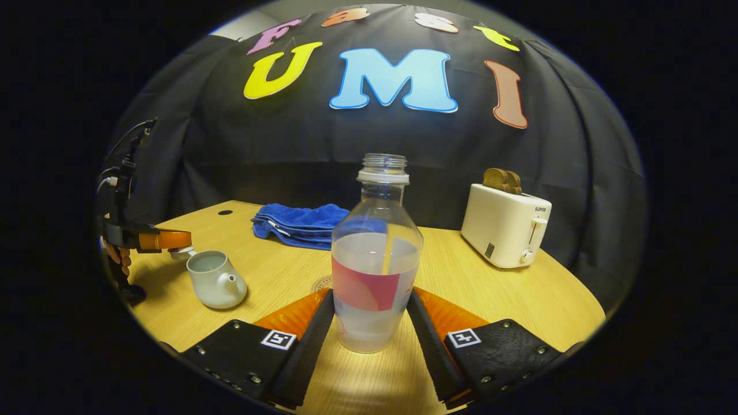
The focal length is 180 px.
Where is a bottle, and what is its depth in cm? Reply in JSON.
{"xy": [375, 259], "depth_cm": 9.8}
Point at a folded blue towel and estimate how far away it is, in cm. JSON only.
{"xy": [300, 223], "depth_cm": 37.2}
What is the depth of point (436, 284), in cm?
25.8
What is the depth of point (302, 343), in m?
0.066
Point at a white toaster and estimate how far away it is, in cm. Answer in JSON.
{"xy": [505, 225], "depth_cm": 27.4}
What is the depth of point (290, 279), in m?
0.243
